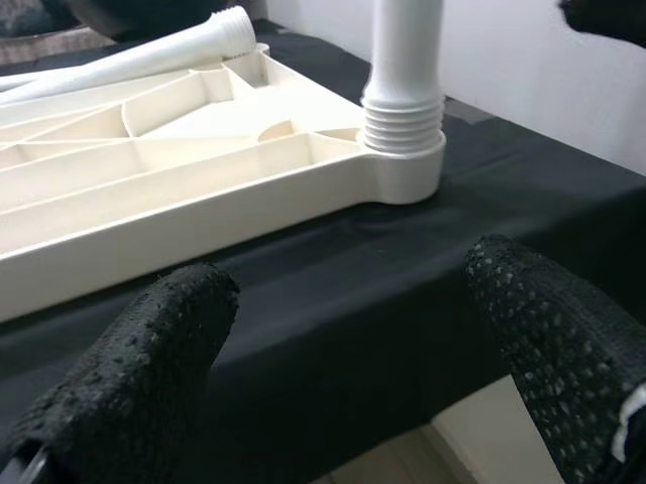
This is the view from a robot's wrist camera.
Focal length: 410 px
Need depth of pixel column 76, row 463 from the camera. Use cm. 5 cm.
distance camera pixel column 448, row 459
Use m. 0.77 m.
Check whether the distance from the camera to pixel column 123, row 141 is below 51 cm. Yes.
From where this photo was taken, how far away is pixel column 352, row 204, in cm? 25 cm.
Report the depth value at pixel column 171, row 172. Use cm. 24 cm.
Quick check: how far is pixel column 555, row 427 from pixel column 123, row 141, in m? 0.28 m.
